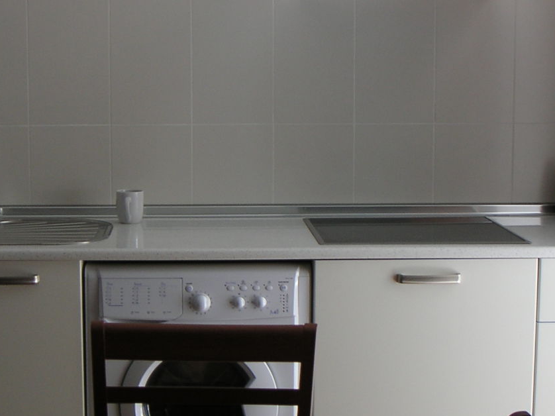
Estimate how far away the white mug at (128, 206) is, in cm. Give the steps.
Endpoints: (130, 189), (130, 224)
Real size ≈ 10.4 cm
Size in pixels = 224 − 189 = 35 px
Focal length ≈ 1160 px
Distance from the camera = focal length × real size ÷ size in pixels = 1160 × 10.4 ÷ 35 = 344.7 cm
